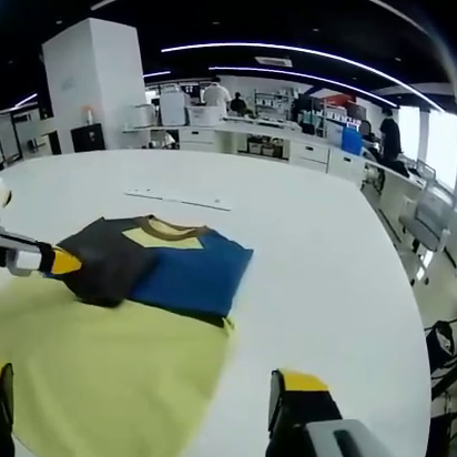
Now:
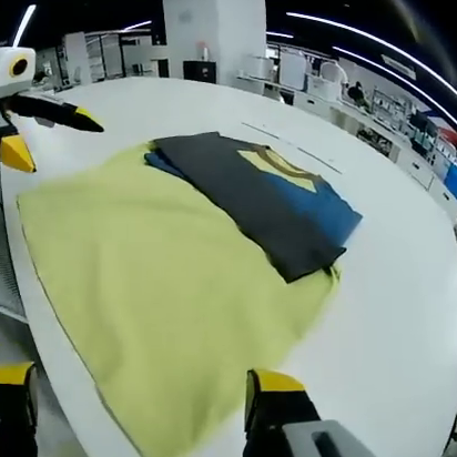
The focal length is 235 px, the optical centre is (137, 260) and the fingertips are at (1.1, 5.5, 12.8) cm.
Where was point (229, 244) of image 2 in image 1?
[133, 326]
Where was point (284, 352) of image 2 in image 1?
[199, 412]
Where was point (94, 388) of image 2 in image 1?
out of view
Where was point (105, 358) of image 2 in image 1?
out of view
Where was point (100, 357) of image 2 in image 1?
out of view
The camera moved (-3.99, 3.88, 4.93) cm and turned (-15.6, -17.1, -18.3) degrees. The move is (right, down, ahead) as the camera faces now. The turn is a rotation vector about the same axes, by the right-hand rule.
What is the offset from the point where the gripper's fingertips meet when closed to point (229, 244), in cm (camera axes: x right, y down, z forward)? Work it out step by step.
In image 1: (133, 326)
Lens distortion: too large to triangulate
Estimated depth ≈ 21.9 cm
Right of the camera ≈ 9.0 cm
Down from the camera ≈ -1.5 cm
From the fingertips = (right, down, depth) - fingertips = (9.0, -1.5, 21.9) - (1.1, 5.5, 12.8) = (7.9, -7.0, 9.1) cm
Would closing now pinch that exact spot? no
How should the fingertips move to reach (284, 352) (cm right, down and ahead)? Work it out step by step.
In image 1: (199, 412)
Lens distortion: too large to triangulate
Estimated depth ≈ 14.5 cm
Right of the camera ≈ 11.3 cm
Down from the camera ≈ 7.1 cm
From the fingertips = (right, down, depth) - fingertips = (11.3, 7.1, 14.5) - (1.1, 5.5, 12.8) = (10.2, 1.6, 1.7) cm
Would closing now pinch that exact spot? no
